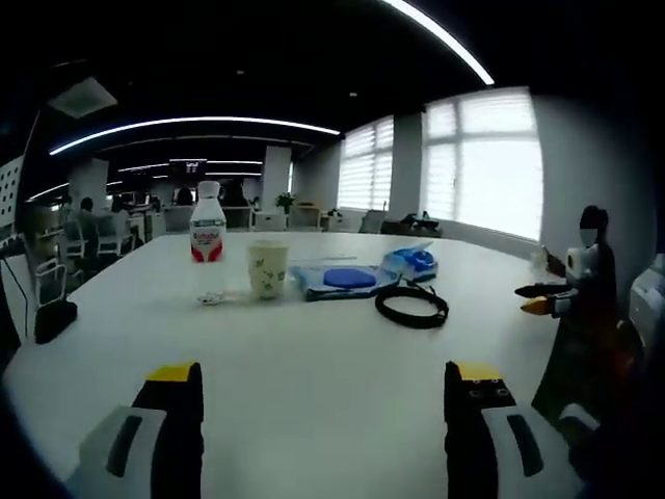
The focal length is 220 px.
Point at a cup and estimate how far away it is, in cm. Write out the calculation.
Location: (266, 269)
Edge pixels: (267, 241), (267, 298)
Apparent size = 298 - 241 = 57 px
Actual size: about 9.1 cm
Depth = focal length * actual size / apparent size = 220 * 9.1 / 57 = 35.1 cm
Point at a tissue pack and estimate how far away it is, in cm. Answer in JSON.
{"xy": [413, 263], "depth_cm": 48.8}
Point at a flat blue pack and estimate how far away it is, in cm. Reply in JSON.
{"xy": [338, 278], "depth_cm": 43.4}
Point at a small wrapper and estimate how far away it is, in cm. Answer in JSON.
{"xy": [211, 299], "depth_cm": 32.0}
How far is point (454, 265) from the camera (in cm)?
73.4
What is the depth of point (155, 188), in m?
2.83
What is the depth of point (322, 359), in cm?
21.9
